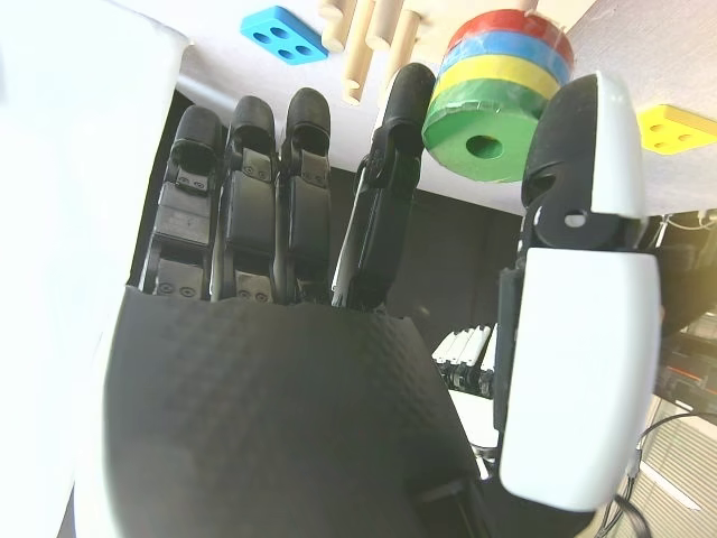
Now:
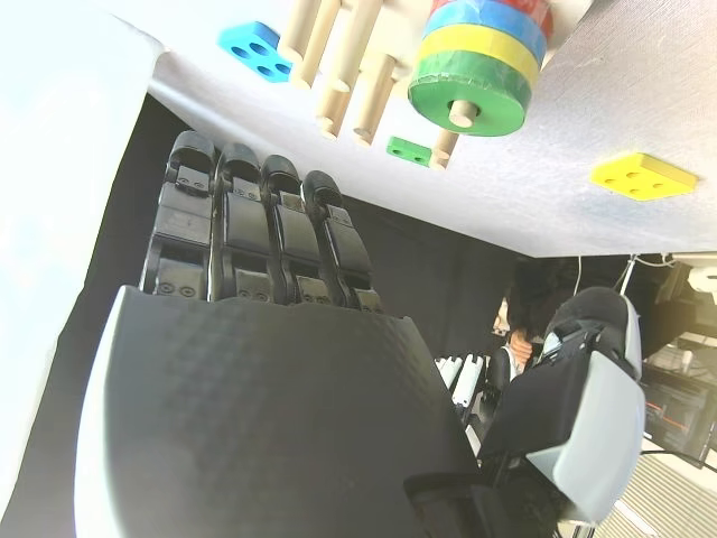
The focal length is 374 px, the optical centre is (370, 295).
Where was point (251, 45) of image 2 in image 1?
[272, 29]
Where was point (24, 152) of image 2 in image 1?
[69, 151]
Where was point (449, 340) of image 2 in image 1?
[477, 311]
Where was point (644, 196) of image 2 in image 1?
[671, 150]
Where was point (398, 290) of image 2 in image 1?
[424, 268]
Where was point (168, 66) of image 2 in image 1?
[193, 59]
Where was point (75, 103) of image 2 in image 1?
[112, 101]
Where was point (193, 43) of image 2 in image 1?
[216, 33]
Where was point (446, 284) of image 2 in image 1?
[472, 258]
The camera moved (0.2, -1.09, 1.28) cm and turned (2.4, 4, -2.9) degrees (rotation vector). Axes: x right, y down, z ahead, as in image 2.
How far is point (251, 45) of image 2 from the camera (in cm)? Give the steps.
In image 1: (272, 29)
Lens distortion: small
With the camera's turn undone = (272, 29) rotated by (-2.4, -4, 2.9) degrees = (260, 42)
Parallax in x = 260 - 251 = 9 px, too small to triangulate
Depth by eye ≈ 22.9 cm
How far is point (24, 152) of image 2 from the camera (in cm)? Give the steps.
In image 1: (69, 151)
Lens distortion: too large to triangulate
Depth by eye ≈ 28.3 cm
